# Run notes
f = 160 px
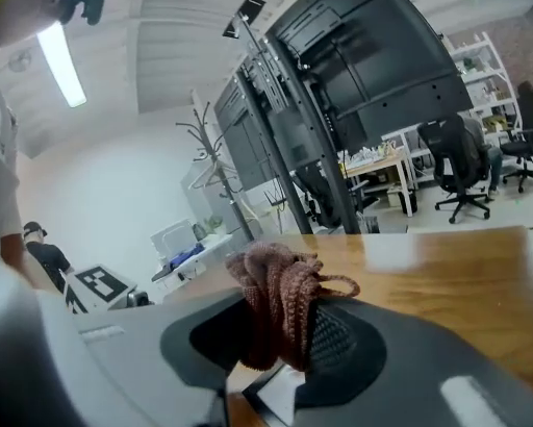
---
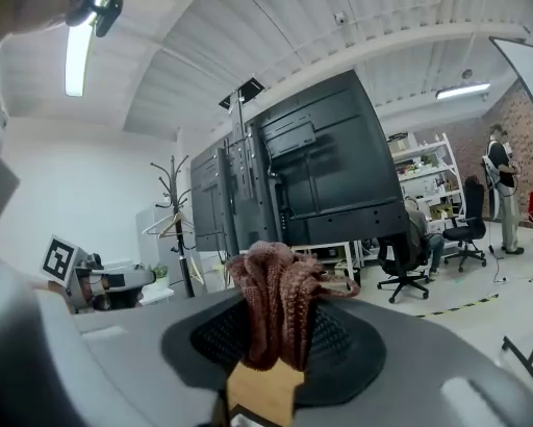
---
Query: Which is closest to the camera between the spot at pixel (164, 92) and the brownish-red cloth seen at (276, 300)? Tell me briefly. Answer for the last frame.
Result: It's the brownish-red cloth seen at (276, 300).
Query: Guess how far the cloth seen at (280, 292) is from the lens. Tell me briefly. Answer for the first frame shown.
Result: Looks like 0.09 m.
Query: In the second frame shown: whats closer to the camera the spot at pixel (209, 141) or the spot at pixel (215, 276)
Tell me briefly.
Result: I'd say the spot at pixel (215, 276).
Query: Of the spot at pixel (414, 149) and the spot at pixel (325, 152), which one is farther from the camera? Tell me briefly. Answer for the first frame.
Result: The spot at pixel (414, 149) is further.
